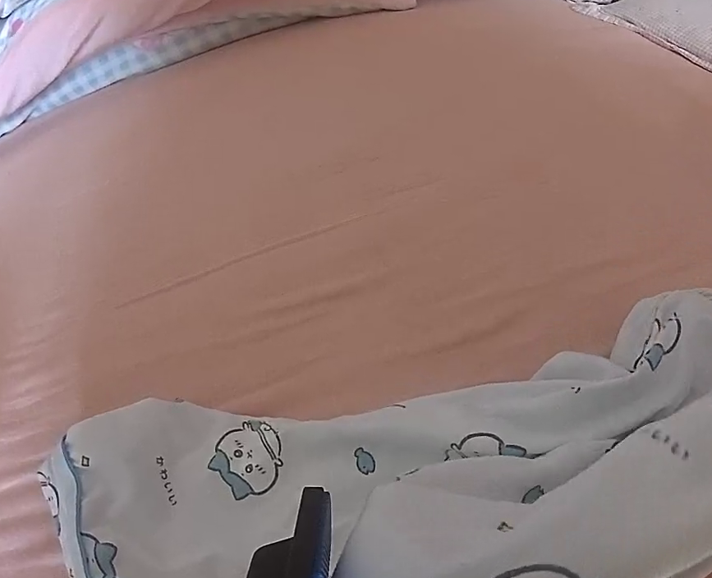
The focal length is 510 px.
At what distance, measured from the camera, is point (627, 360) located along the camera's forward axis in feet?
0.645

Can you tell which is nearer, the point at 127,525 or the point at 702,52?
the point at 127,525

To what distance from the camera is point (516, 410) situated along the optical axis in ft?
0.601

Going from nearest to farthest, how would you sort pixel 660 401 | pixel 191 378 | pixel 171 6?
pixel 660 401, pixel 191 378, pixel 171 6

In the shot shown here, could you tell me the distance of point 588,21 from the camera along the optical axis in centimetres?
53.8

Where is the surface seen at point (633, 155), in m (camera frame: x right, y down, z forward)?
(0.203, -0.106, 0.328)

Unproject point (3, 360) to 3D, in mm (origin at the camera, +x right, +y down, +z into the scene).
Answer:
(-265, 43, 312)

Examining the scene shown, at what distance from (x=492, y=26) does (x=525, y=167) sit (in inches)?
12.64

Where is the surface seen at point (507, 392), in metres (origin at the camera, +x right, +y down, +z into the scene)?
(0.061, 0.040, 0.193)

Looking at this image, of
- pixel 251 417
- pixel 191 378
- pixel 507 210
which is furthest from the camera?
pixel 507 210

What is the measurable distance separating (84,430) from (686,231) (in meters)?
0.353

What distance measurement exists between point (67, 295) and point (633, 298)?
38.1 cm

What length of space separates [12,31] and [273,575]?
0.816 metres

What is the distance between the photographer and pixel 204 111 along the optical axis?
1.683 feet

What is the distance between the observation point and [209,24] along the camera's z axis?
64.4 cm

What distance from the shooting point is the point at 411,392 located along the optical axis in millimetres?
231

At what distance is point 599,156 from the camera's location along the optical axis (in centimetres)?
33.3

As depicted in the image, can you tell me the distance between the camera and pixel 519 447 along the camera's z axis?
0.172m

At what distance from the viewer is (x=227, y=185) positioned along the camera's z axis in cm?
39.1

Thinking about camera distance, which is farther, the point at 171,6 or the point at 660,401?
the point at 171,6

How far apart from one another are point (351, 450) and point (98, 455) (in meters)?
0.113

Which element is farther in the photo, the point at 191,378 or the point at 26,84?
the point at 26,84

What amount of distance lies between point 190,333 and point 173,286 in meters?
0.051
